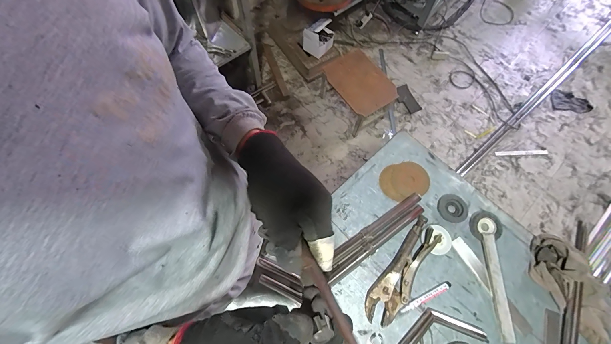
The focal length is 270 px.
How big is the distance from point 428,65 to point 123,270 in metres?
2.176

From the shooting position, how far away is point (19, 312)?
0.171 metres

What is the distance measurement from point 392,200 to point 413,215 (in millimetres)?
51

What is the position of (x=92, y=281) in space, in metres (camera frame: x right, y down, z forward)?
(-0.160, 0.082, 0.204)

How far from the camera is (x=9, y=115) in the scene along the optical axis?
0.146 m

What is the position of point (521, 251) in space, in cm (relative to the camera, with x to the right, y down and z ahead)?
(43.9, 16.1, 55.4)

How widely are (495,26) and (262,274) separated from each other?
264.1 cm

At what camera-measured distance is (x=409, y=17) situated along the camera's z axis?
6.644 feet

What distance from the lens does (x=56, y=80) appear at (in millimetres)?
163

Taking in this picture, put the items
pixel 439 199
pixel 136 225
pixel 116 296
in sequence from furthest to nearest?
pixel 439 199
pixel 116 296
pixel 136 225

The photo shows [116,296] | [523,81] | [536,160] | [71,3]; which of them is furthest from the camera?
[523,81]

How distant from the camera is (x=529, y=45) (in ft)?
6.769

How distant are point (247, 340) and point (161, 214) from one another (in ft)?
0.458

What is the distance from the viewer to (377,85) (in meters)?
1.506

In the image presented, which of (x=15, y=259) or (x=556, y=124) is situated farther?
(x=556, y=124)

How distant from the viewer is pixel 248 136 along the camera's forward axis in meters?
0.326

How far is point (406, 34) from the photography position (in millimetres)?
2049

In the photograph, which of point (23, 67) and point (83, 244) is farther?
point (83, 244)

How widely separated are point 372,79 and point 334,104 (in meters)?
0.302

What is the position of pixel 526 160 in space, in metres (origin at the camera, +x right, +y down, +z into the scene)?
(1.348, -0.067, 1.661)

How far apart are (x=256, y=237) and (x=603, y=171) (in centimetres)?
223.7

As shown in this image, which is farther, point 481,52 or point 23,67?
point 481,52

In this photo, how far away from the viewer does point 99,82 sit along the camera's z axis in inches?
7.27
